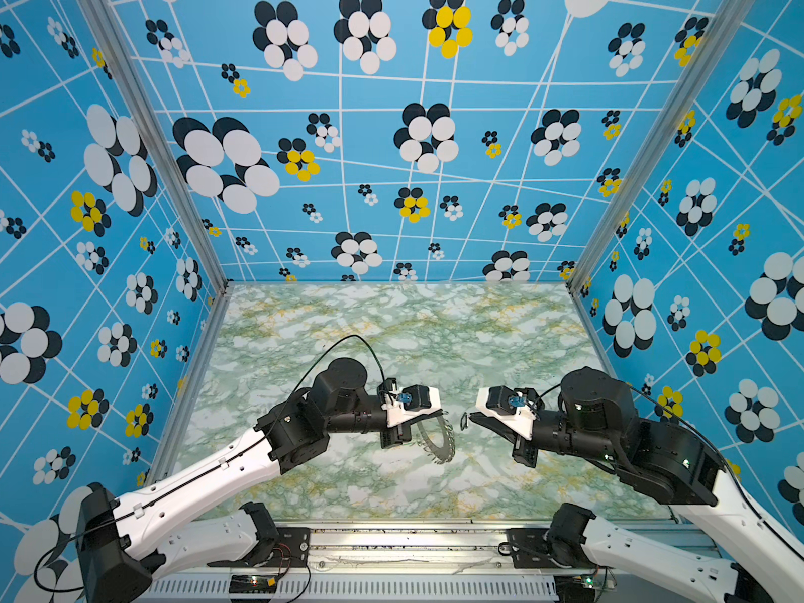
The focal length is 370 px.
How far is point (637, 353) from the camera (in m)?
0.991
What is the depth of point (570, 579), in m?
0.723
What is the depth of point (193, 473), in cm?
45.1
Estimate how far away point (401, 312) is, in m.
1.149
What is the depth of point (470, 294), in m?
1.194
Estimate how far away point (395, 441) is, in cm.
54.7
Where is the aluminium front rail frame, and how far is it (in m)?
(350, 565), 0.732 m
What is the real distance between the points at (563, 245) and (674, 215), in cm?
30.2
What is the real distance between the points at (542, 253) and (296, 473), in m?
0.957
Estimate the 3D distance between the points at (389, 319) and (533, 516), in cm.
61.7
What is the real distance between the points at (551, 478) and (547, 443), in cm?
41.7
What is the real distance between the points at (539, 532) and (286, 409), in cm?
60.8
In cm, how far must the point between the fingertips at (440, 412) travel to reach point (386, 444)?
10.9
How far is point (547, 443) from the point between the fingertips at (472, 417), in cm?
12.7
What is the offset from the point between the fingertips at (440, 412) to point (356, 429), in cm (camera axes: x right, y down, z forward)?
-13.8, 0.9, -6.4
